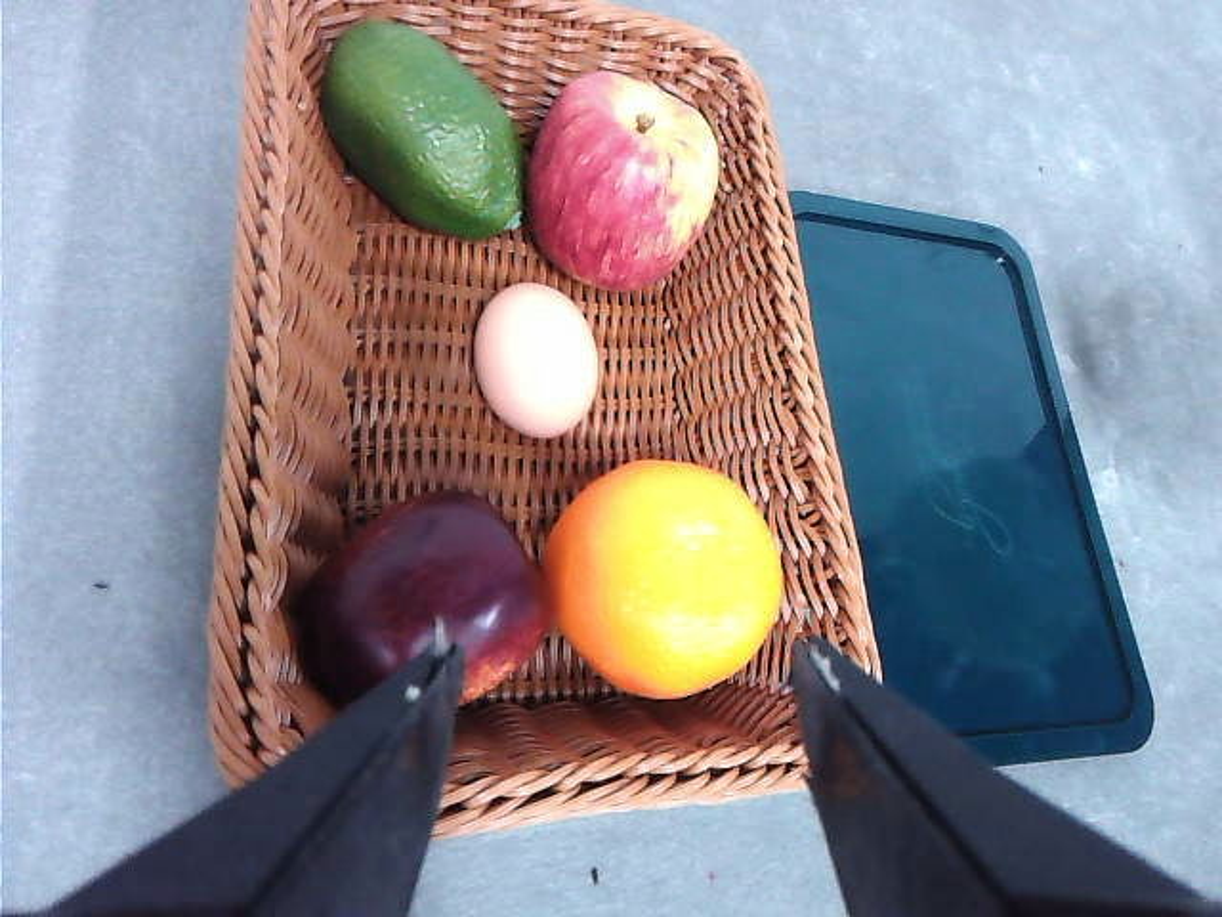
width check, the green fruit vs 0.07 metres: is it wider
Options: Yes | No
No
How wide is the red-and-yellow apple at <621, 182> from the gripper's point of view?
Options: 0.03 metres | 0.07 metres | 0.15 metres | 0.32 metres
0.07 metres
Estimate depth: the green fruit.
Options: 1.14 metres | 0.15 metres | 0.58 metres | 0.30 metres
0.30 metres
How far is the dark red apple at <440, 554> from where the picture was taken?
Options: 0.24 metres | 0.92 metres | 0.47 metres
0.24 metres
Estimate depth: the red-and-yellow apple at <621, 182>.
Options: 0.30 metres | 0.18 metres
0.30 metres
